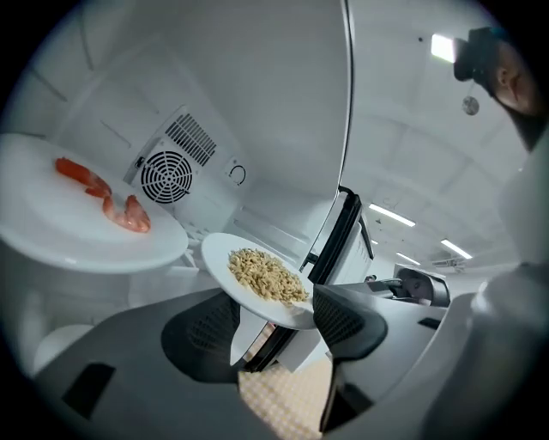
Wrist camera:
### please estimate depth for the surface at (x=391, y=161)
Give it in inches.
85.1 inches

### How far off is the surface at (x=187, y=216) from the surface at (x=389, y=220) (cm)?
517.4 centimetres

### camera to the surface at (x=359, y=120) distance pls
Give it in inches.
74.6 inches

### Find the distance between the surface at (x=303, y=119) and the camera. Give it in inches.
5.1 inches

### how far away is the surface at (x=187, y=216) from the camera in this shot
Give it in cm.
22.0 centimetres

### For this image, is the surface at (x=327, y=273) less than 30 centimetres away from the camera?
yes

